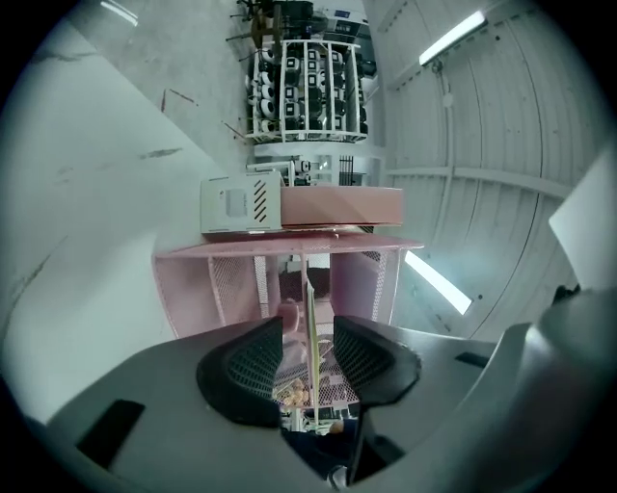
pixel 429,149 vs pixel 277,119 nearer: pixel 429,149
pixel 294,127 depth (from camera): 2.05 metres
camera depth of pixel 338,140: 2.40 metres
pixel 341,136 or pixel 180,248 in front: pixel 180,248
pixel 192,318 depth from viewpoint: 0.15 metres
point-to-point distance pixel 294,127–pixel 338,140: 0.89 metres
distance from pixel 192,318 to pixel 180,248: 0.09 metres
